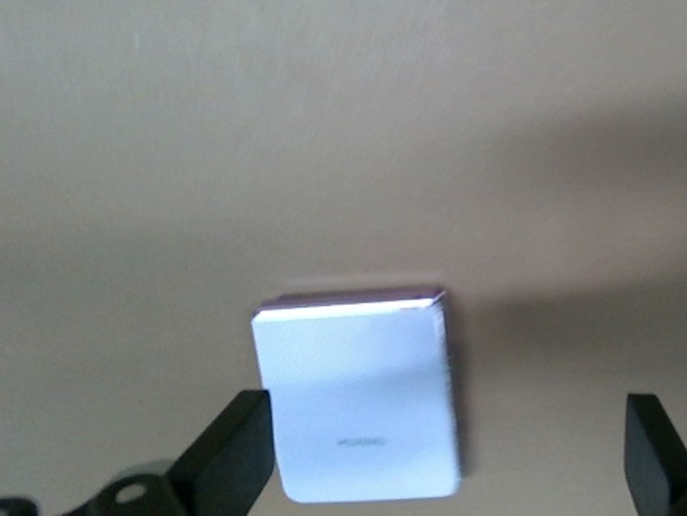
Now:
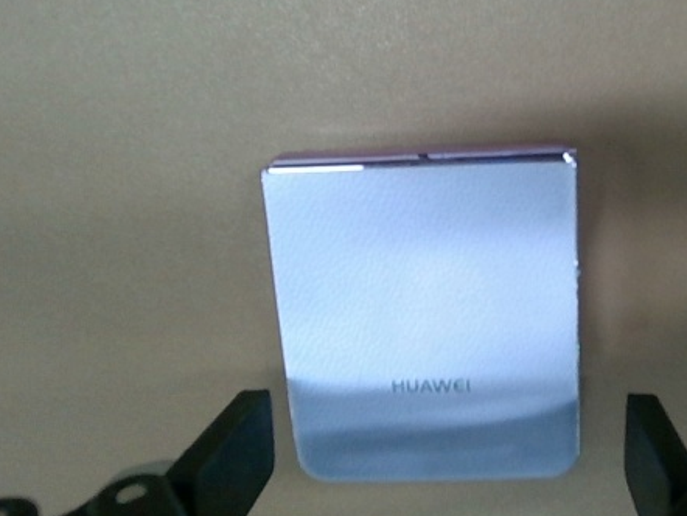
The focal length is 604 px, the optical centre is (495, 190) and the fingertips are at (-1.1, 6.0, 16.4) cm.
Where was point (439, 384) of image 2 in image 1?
[366, 441]
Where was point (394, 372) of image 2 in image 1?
[338, 434]
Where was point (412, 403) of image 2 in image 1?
[351, 453]
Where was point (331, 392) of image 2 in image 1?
[300, 447]
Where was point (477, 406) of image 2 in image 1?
[392, 454]
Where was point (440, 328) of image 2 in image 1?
[364, 408]
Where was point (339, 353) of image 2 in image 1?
[304, 423]
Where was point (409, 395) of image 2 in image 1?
[349, 448]
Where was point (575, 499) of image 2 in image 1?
[470, 509]
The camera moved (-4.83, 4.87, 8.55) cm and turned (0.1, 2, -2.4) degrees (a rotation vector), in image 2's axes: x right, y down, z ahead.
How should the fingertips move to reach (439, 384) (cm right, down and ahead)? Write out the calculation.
Same point in image 1: (366, 441)
Lens distortion: small
Corrected for the turn = (366, 441) rotated by (-0.1, -2, 2.4) degrees = (333, 438)
Shift in x = 333 − 439 = -106 px
Pixels from centre = 333 − 495 = -162 px
Depth = (focal length × move right − pixels from centre × move ahead) / shift = (604 × (-4.83) − (-162) × 8.55) / (-106) = (-2917.32 − (-1385.1)) / (-106) = -1532.22 / (-106) = 14.5 cm
Right of the camera = (x − centre x) × depth / focal length = (439 − 495) × 14.5 / 604 = -1.3 cm
Down from the camera = (y − centre y) × depth / focal length = (384 − 190) × 14.5 / 604 = 4.7 cm
Offset = (right, down, depth) − fingertips = (-1.3, 4.7, 14.5) − (-1.1, 6.0, 16.4) = (-0.2, -1.3, -1.9) cm
Between the fingers? maybe
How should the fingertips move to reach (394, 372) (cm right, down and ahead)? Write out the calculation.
Same point in image 1: (338, 434)
Lens distortion: small
Corrected for the turn = (338, 434) rotated by (-0.1, -2, 2.4) degrees = (305, 430)
Shift in x = 305 − 394 = -89 px
Pixels from centre = 305 − 495 = -190 px
Depth = (focal length × move right − pixels from centre × move ahead) / shift = (604 × (-4.83) − (-190) × 8.55) / (-89) = (-2917.32 − (-1624.5)) / (-89) = -1292.82 / (-89) = 14.5 cm
Right of the camera = (x − centre x) × depth / focal length = (394 − 495) × 14.5 / 604 = -2.4 cm
Down from the camera = (y − centre y) × depth / focal length = (372 − 190) × 14.5 / 604 = 4.4 cm
Offset = (right, down, depth) − fingertips = (-2.4, 4.4, 14.5) − (-1.1, 6.0, 16.4) = (-1.3, -1.6, -1.9) cm
Between the fingers? maybe
